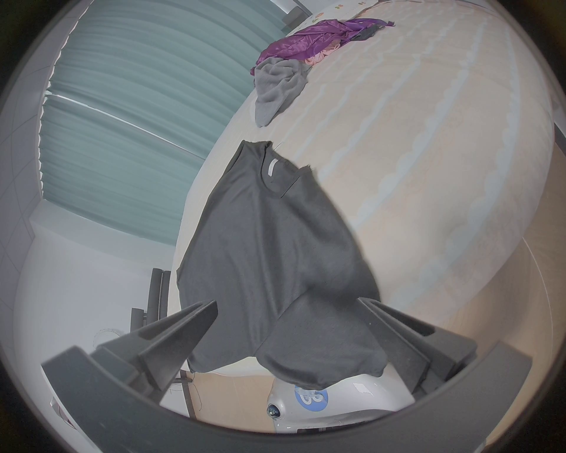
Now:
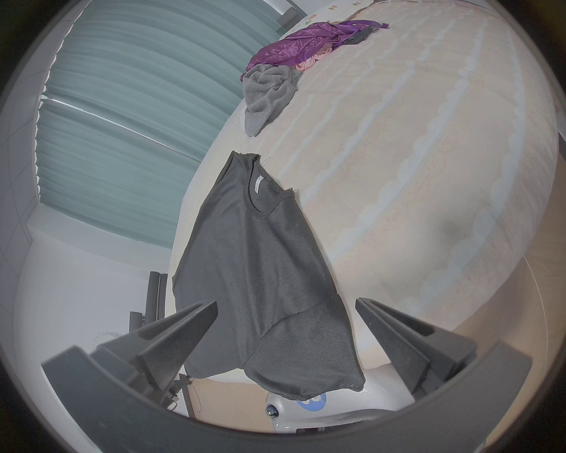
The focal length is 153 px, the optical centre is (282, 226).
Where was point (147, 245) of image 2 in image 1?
[150, 242]
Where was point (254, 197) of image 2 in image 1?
[268, 180]
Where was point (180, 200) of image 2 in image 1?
[184, 197]
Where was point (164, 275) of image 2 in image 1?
[167, 272]
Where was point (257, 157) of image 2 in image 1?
[270, 143]
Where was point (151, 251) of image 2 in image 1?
[154, 247]
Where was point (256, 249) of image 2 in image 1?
[271, 227]
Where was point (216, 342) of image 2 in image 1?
[224, 330]
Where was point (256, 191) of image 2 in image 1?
[270, 174]
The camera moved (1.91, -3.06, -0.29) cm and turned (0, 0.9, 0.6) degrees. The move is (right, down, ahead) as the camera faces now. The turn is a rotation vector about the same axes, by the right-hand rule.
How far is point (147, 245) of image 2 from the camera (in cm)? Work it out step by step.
In image 1: (150, 242)
Lens distortion: too large to triangulate
Depth by eye ≈ 197.4 cm
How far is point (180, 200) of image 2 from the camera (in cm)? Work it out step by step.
In image 1: (184, 197)
Lens distortion: too large to triangulate
Depth by eye ≈ 171.0 cm
